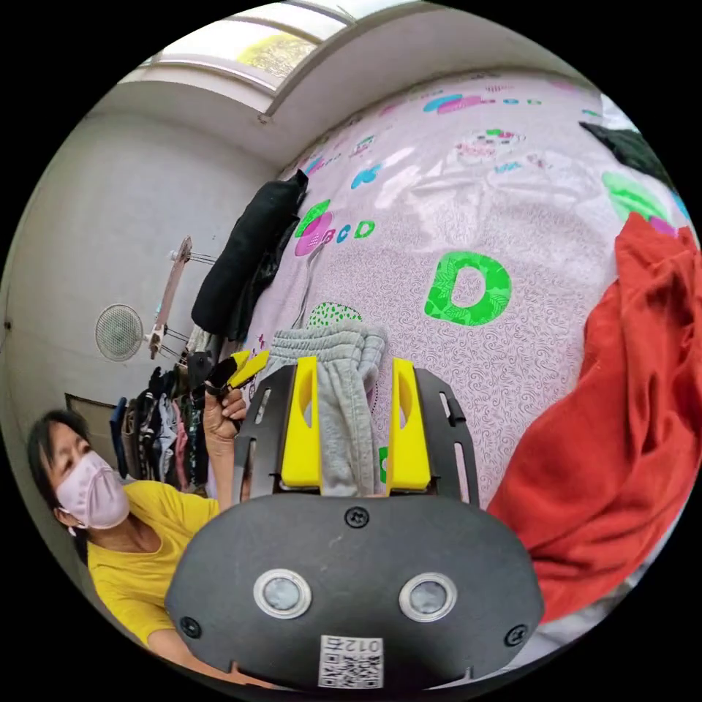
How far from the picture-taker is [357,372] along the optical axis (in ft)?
0.676

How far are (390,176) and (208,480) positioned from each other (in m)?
1.245

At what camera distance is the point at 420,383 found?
9.5cm

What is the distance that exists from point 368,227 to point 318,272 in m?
0.129

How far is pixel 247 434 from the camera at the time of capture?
0.070 meters

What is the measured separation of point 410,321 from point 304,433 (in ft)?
0.588

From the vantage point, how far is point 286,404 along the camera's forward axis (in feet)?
0.273

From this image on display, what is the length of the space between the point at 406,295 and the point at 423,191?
17.4cm

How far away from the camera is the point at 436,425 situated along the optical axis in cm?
7.6

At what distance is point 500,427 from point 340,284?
28.7 cm

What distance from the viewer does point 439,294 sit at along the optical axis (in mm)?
198

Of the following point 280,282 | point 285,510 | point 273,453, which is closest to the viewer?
point 285,510

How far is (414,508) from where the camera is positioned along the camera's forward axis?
4.5 centimetres

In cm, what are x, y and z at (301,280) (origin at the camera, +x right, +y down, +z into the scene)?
(-11.1, -16.7, 41.5)

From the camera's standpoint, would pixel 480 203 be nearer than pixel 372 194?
Yes

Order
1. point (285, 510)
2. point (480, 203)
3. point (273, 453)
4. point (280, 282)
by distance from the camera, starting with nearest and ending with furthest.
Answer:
1. point (285, 510)
2. point (273, 453)
3. point (480, 203)
4. point (280, 282)

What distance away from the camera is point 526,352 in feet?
0.433

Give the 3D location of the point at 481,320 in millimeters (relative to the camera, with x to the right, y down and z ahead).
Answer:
(116, -34, 164)

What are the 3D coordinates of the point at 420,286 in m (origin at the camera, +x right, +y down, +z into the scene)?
(0.075, -0.080, 0.215)

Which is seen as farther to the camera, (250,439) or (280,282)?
(280,282)

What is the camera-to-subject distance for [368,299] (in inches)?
10.51

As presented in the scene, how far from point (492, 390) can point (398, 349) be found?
107 mm

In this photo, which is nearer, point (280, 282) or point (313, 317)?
point (313, 317)
